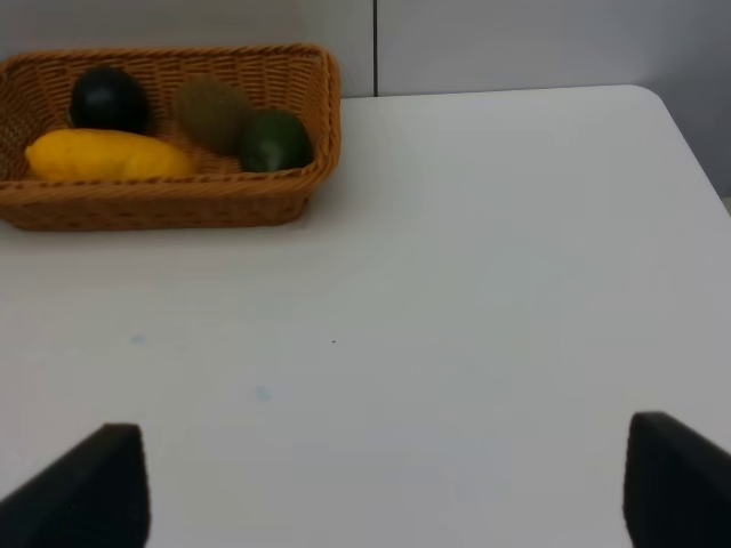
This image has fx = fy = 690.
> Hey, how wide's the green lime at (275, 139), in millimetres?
Roughly 52 millimetres.
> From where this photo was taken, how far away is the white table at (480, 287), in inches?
Roughly 18.4 inches.
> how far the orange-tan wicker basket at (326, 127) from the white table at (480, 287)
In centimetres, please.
Roughly 15.9 centimetres.
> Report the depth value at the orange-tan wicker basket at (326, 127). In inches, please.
Roughly 19.5 inches.
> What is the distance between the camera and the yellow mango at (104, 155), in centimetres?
Roughly 48.8 centimetres.
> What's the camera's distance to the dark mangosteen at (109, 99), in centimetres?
Roughly 54.8 centimetres.
